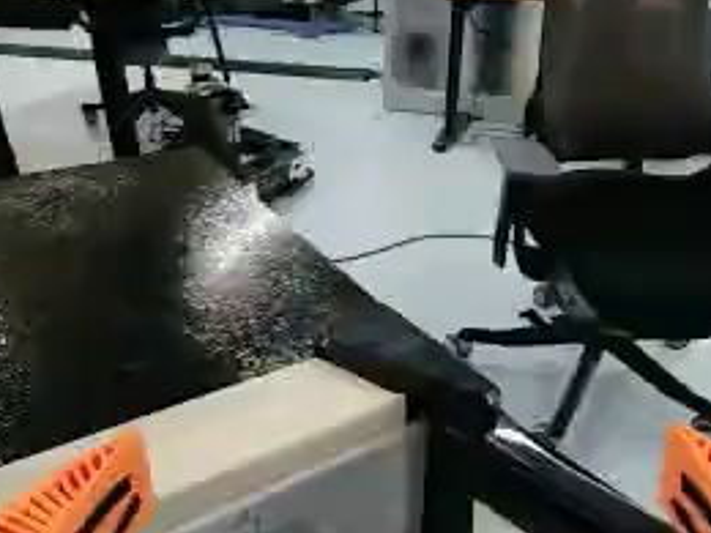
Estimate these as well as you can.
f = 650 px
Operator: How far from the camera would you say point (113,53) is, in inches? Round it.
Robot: about 99in
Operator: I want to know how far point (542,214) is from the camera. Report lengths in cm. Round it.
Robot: about 136cm
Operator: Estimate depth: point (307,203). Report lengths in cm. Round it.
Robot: about 259cm
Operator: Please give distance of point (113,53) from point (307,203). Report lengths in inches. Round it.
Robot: about 35in
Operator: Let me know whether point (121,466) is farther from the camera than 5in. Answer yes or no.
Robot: yes
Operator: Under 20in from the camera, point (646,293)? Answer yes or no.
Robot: no
